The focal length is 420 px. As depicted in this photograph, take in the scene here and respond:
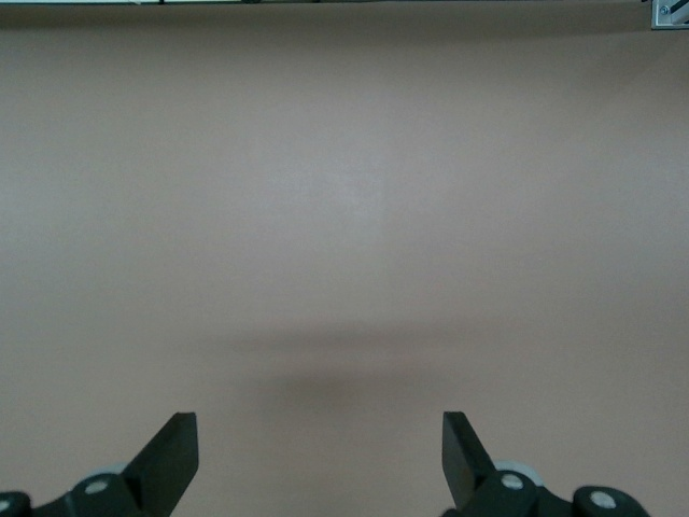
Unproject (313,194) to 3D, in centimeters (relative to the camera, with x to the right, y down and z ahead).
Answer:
(-4.8, -9.6, 58.5)

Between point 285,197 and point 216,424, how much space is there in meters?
0.338

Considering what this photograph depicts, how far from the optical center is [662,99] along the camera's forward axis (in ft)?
1.898

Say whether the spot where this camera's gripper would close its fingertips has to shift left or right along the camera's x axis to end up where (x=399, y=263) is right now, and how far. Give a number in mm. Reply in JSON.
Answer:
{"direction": "right", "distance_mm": 84}

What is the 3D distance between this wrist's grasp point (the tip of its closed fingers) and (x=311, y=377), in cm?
44.2

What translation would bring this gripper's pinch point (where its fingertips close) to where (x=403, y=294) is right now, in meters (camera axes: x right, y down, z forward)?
(0.088, -0.018, 0.425)

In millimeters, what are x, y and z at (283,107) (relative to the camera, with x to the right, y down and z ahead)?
(-89, -217, 580)

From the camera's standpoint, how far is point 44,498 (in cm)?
59.7

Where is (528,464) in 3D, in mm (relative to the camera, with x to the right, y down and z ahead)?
(259, 290, 594)

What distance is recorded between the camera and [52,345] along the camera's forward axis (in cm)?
59.3

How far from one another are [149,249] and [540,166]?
564 mm

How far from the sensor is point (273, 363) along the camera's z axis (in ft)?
1.943

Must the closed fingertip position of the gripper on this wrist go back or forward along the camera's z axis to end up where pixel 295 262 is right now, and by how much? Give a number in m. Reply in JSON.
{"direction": "forward", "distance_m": 0.424}

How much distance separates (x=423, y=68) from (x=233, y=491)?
25.95 inches

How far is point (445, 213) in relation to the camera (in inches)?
23.05

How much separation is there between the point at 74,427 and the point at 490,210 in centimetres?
66.9

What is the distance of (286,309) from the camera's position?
59.0 centimetres

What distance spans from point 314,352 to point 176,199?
11.47 inches

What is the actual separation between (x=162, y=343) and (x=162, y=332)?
15mm

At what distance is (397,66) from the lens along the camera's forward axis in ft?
1.894

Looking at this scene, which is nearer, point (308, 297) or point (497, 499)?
point (497, 499)

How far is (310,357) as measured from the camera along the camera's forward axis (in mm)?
592

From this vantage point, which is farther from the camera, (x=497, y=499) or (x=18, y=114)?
(x=18, y=114)

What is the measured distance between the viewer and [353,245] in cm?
58.7

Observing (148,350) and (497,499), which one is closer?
(497,499)
